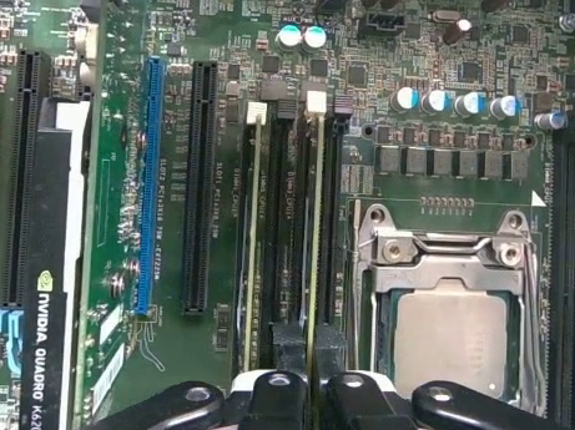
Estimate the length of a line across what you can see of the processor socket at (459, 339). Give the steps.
Physical size ~ 4.4 cm
Opposite edges: (394, 339), (507, 339)
Size in pixels = 507 - 394 = 113 px
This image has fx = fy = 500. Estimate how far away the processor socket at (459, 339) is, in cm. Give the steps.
Distance = focal length * physical size / size in pixels = 500 * 4.4 / 113 = 19.5 cm
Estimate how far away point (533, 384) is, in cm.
19.0
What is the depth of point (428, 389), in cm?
10.6
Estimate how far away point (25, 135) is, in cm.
17.4
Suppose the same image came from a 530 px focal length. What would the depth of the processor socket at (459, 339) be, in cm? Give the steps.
Distance = focal length * physical size / size in pixels = 530 * 4.4 / 113 = 20.6 cm
